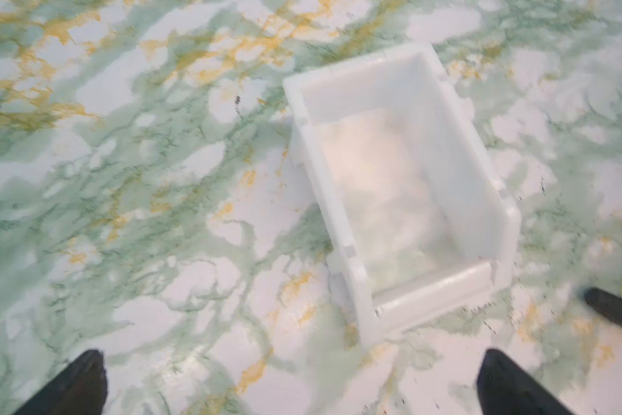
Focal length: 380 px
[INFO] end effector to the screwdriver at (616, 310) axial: 5.9 in
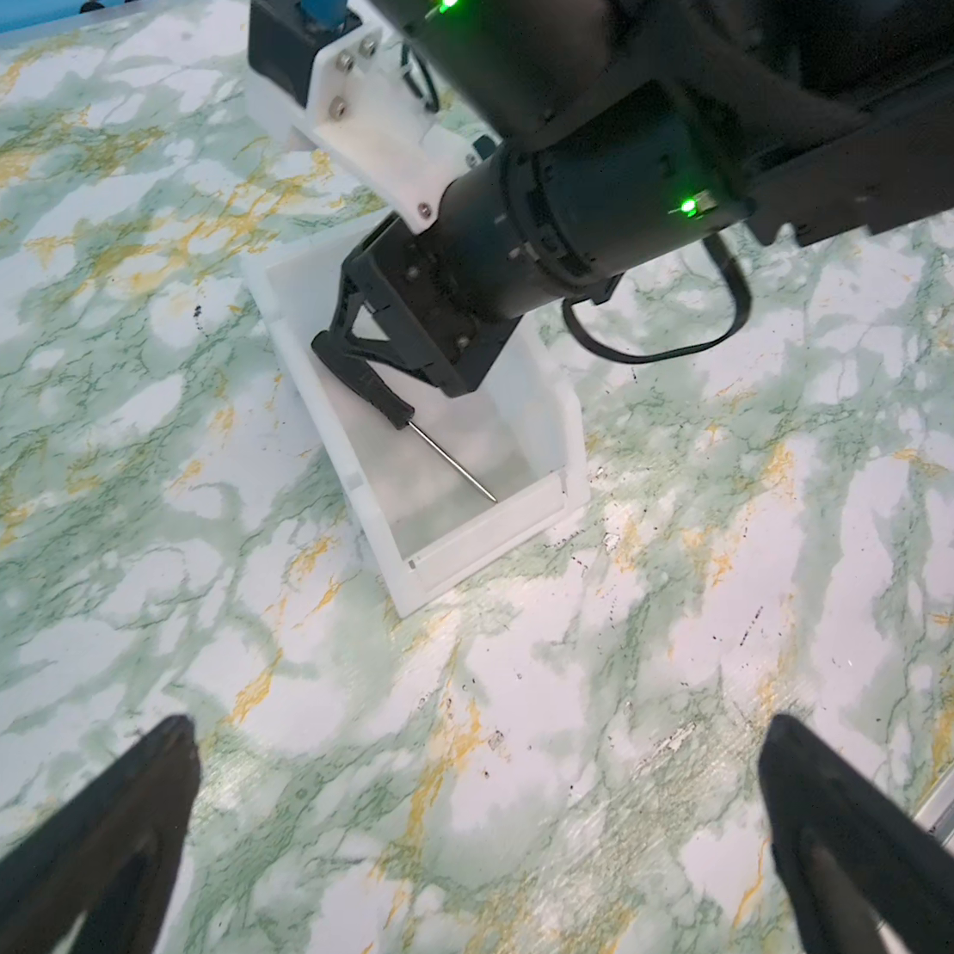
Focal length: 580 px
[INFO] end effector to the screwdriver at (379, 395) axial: 9.9 in
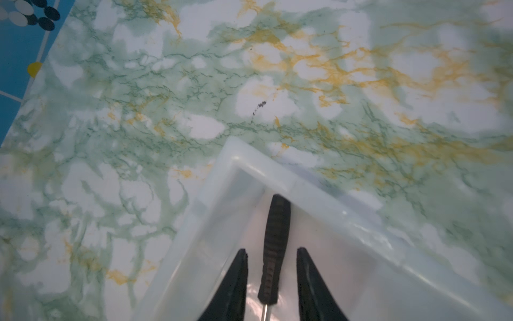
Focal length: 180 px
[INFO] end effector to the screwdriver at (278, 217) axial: 1.6 in
